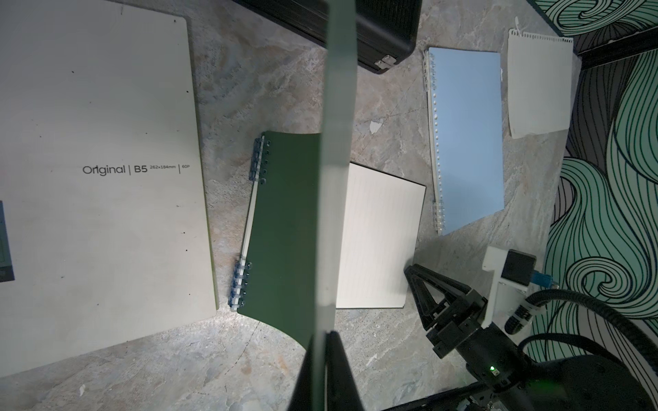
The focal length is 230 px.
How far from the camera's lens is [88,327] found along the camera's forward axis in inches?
7.86

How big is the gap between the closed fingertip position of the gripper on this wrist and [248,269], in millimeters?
174

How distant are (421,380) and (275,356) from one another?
27.7 cm

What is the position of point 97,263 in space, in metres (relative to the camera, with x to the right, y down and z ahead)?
(-0.196, 0.044, 0.198)

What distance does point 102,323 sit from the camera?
20.3 centimetres

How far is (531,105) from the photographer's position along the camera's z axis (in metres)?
0.460

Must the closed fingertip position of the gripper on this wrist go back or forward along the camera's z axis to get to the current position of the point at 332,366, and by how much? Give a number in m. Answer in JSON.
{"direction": "back", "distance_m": 0.022}

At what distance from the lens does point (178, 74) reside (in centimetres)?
21.0

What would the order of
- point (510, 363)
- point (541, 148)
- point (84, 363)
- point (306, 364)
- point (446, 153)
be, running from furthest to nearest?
point (541, 148)
point (446, 153)
point (510, 363)
point (84, 363)
point (306, 364)

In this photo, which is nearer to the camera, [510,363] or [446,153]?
[510,363]

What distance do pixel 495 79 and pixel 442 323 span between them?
1.293 ft

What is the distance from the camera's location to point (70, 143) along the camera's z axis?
184mm

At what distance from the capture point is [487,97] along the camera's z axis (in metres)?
0.397

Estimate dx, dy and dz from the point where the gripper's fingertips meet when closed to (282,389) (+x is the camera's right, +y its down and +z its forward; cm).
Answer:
(-5.2, 15.8, 18.9)

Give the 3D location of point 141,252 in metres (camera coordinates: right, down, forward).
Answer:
(-0.167, 0.037, 0.210)

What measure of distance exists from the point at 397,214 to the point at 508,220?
0.965 feet

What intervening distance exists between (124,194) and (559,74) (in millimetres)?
791

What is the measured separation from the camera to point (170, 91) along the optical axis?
209mm

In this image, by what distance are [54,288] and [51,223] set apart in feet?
0.166

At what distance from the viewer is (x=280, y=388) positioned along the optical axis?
28.4cm

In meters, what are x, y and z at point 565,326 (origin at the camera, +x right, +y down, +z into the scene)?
(0.601, 0.274, 0.574)

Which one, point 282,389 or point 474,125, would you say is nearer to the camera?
point 282,389

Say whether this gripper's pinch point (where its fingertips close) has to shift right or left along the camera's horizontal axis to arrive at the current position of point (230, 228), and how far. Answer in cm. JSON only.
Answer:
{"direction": "left", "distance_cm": 9.9}

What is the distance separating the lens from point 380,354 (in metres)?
0.349

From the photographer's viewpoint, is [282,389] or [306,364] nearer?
[306,364]

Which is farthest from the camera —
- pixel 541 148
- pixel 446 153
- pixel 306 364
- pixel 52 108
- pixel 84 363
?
pixel 541 148

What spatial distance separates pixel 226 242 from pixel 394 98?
27.6cm
